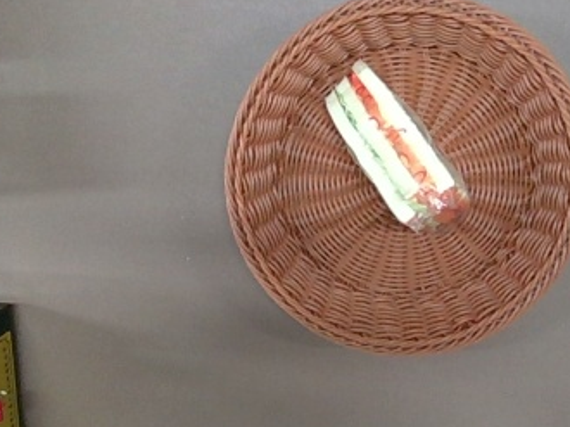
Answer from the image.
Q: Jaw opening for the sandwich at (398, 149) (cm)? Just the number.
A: 5.3
